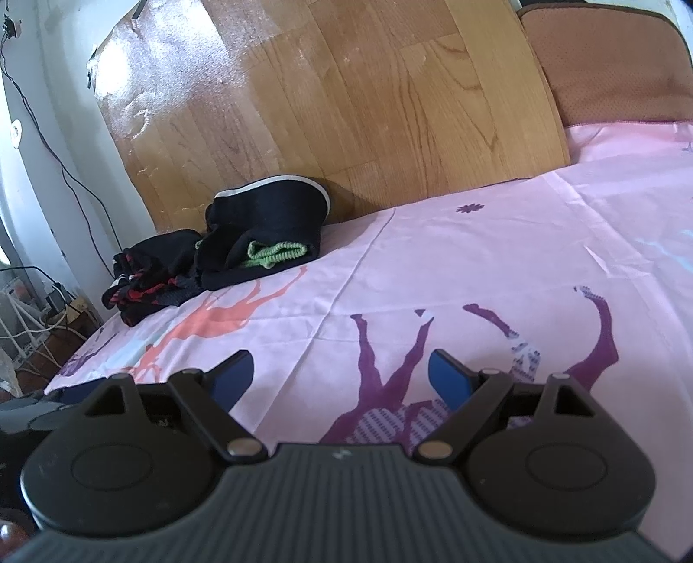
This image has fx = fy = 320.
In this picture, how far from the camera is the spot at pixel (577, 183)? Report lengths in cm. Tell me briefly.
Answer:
Somewhere near 28.6 centimeters.
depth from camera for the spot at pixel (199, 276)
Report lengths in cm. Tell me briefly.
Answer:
Estimated at 45.8 centimeters.
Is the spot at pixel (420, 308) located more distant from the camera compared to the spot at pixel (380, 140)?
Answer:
No.
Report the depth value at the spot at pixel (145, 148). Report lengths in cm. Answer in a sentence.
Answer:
I'd say 54.2 centimeters.
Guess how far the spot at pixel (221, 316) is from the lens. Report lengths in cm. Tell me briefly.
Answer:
About 34.3 centimeters.
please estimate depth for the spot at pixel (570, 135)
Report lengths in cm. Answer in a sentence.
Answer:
That's 33.2 centimeters.
